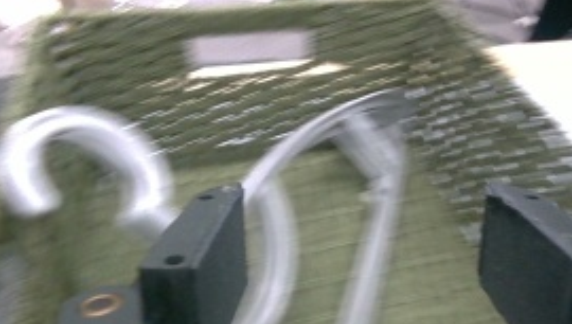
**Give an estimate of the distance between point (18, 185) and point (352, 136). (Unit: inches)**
Straight line: 8.3 in.

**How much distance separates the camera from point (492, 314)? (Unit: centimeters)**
Depth: 25.9 cm.

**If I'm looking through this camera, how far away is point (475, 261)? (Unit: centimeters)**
Its depth is about 28.4 cm.

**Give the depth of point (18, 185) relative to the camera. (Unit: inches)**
About 7.0 in.

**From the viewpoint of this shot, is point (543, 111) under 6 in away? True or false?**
False.

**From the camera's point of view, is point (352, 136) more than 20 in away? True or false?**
False.

